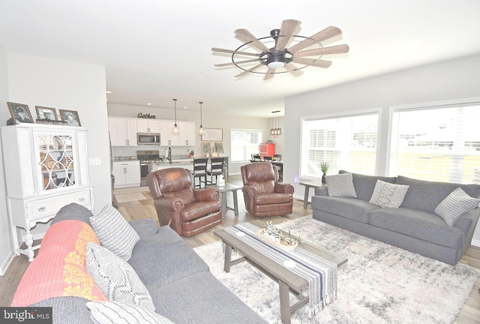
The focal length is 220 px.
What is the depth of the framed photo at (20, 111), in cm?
277.5
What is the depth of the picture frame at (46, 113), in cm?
311.7
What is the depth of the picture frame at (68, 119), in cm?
328.9
